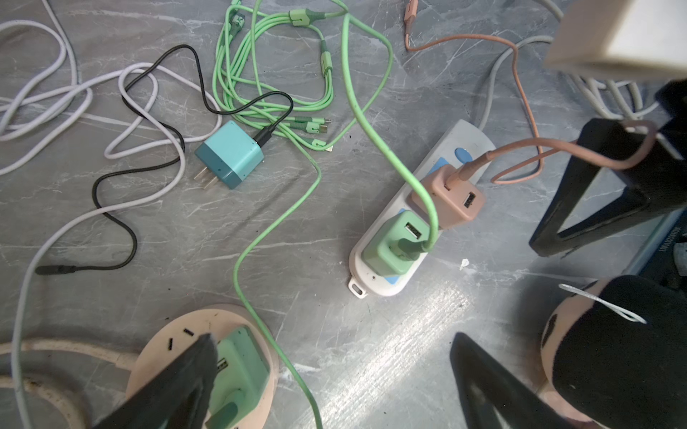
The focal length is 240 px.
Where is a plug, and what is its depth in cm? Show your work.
Location: (456, 197)
Edge pixels: (442, 166), (466, 221)
Size in pixels = √((466 - 442)² + (221 - 166)²) = 60 px
Real size ≈ 4.2 cm
Depth = focal length × real size / size in pixels = 240 × 4.2 / 60 = 16.8 cm
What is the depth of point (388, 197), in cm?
25.2
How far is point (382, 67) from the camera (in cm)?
28.9
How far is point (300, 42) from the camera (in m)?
0.283
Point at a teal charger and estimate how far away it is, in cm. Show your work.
Location: (230, 154)
Edge pixels: (212, 172), (248, 135)
Size in pixels = √((248 - 212)² + (172 - 135)²) = 52 px
Real size ≈ 4.4 cm
Depth = focal length × real size / size in pixels = 240 × 4.4 / 52 = 20.3 cm
